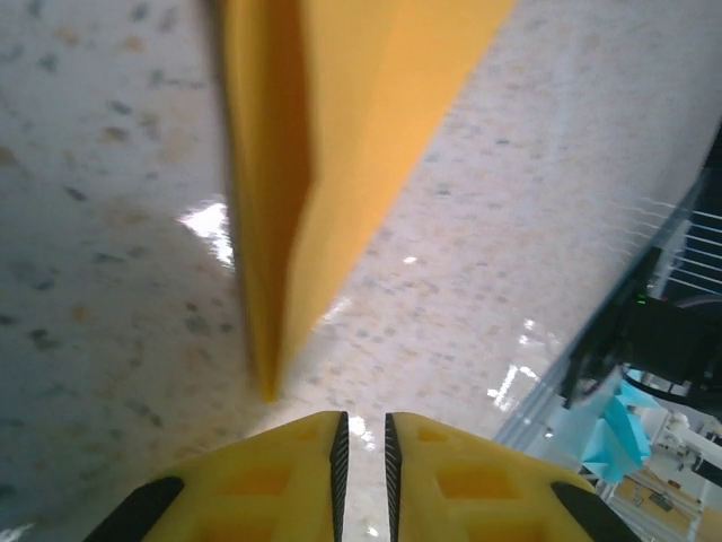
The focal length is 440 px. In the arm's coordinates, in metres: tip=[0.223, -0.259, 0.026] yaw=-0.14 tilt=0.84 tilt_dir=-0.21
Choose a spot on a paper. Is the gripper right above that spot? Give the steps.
Paper: at (342, 89)
Spot straight below the gripper: (310, 389)
Error right in the image ≈ 0.010 m
Error up in the image ≈ 0.065 m
Image right, in the arm's axes = (cos(yaw), sin(yaw)) = (cos(-0.14), sin(-0.14)) = (0.990, -0.140)
Image up, in the arm's axes = (-sin(yaw), cos(yaw)) = (0.140, 0.990)
Move = error right × image right + error up × image up = 0.010 × (0.990, -0.140) + 0.065 × (0.140, 0.990) = (0.019, 0.063) m
Goal = tip + move = (0.223, -0.259) + (0.019, 0.063) = (0.242, -0.196) m
Distance to move = √(0.019² + 0.063²) = 0.066 m
Lined up (within 0.02 m)? 0.066 ≥ 0.02, so no
